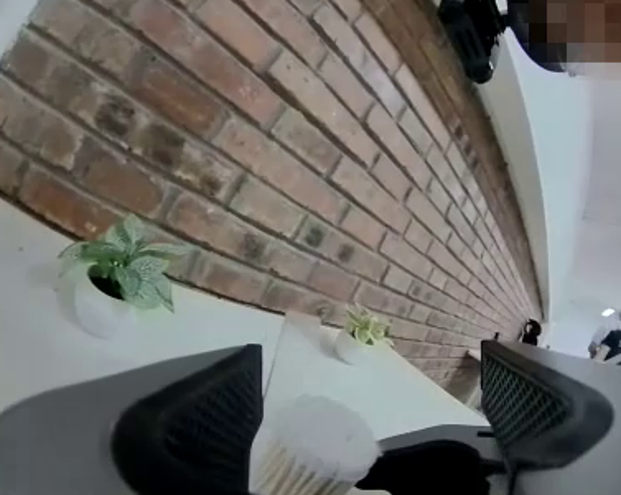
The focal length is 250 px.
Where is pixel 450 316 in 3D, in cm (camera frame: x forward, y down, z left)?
(79.2, 26.3, -49.2)

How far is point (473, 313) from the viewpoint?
36.20 inches

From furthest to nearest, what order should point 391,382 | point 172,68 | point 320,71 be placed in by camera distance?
1. point 391,382
2. point 320,71
3. point 172,68

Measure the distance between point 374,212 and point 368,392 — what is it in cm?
31.3

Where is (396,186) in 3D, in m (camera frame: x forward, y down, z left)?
(0.470, -0.124, -0.170)

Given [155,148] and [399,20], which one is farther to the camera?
[399,20]

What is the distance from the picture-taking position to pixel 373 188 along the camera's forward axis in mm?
443

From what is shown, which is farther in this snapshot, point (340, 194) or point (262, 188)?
point (340, 194)

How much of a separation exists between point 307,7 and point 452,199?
551 mm

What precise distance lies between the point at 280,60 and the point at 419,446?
0.44 metres

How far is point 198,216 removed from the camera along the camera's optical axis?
32.4 cm

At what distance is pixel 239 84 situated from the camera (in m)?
0.29

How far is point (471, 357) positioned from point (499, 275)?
1.711ft

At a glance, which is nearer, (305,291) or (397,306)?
(305,291)

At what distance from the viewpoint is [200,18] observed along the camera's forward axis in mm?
234

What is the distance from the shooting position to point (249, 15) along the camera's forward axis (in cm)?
25.4

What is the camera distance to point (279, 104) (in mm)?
318

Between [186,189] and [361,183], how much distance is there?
0.28 meters

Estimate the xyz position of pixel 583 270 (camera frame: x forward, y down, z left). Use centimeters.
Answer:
(198.8, 40.3, -342.0)

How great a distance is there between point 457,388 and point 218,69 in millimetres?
1702

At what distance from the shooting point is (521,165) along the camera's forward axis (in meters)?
0.58

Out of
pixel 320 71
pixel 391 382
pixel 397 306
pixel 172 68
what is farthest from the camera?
pixel 397 306

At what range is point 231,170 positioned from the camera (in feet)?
1.06
